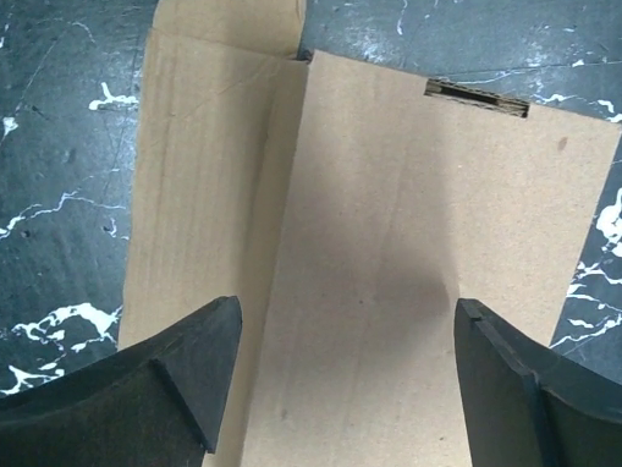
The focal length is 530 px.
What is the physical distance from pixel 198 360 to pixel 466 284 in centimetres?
8.0

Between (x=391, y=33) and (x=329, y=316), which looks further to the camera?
(x=391, y=33)

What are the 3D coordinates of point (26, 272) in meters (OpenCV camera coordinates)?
(-0.102, 0.014, 0.204)

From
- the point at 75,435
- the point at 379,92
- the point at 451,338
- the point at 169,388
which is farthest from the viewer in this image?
the point at 451,338

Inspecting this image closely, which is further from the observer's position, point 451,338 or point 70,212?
point 70,212

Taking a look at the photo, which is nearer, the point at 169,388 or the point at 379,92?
the point at 169,388

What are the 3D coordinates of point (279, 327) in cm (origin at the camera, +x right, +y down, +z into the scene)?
(-0.9, 2.7, 15.5)

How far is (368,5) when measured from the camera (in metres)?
0.18

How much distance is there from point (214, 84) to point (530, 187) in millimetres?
110

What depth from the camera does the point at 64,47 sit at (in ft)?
0.60

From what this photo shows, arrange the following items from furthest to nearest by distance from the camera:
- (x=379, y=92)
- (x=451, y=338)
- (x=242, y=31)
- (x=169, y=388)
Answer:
(x=242, y=31) → (x=451, y=338) → (x=379, y=92) → (x=169, y=388)

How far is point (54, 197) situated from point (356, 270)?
0.375 feet

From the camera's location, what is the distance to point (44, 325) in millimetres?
210

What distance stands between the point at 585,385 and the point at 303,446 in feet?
0.36

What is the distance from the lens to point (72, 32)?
181mm

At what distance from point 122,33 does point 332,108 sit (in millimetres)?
86

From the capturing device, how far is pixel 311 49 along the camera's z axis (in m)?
0.18

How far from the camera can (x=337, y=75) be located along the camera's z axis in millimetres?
136

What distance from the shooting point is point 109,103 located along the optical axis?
0.616ft

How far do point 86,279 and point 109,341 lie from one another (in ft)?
0.09

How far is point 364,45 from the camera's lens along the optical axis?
183mm

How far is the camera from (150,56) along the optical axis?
18.4cm

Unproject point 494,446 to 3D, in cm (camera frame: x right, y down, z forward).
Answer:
(3.6, 4.2, 10.0)
